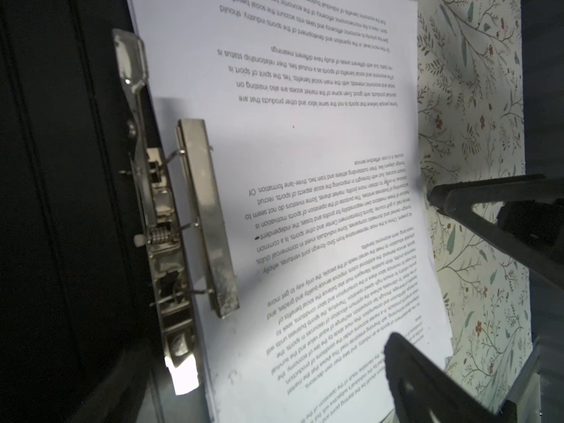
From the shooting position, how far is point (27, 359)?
2.86 inches

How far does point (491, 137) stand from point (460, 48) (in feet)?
0.43

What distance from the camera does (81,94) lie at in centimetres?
8.1

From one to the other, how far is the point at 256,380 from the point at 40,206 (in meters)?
0.12

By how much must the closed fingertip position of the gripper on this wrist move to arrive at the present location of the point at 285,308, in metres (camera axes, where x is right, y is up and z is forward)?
(0.008, 0.000, 0.038)

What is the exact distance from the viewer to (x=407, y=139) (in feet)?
0.69

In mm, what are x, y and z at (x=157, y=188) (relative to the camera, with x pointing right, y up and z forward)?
(-51, 9, 94)

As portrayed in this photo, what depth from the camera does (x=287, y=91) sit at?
0.13 meters

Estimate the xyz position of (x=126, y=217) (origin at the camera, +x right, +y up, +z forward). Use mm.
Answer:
(-61, -2, 90)

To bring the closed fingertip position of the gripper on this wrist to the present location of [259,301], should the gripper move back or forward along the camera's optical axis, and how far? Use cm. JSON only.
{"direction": "forward", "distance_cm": 2.8}

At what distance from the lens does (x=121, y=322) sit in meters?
0.09

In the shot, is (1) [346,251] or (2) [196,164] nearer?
(2) [196,164]

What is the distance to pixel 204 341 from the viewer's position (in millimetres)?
105

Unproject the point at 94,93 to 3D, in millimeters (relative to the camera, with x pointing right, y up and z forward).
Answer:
(-70, 41, 84)

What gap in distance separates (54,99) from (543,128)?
2.326 ft

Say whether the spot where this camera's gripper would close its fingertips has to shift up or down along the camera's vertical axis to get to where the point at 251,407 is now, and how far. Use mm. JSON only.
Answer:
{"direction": "down", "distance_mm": 42}

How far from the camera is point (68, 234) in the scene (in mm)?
79

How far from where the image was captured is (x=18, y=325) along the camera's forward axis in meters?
0.07

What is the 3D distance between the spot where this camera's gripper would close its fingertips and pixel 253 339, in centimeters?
2.9

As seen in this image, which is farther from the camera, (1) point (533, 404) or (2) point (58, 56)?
(1) point (533, 404)

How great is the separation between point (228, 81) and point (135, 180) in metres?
0.06

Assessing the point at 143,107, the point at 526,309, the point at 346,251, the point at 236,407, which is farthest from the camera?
the point at 526,309

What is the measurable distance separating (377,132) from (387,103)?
0.091 ft

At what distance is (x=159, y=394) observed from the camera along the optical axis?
9.7cm

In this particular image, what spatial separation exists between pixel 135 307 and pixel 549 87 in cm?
71.5

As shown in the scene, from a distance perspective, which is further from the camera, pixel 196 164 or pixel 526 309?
pixel 526 309

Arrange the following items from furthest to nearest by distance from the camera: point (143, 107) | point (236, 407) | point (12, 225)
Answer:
point (236, 407)
point (143, 107)
point (12, 225)
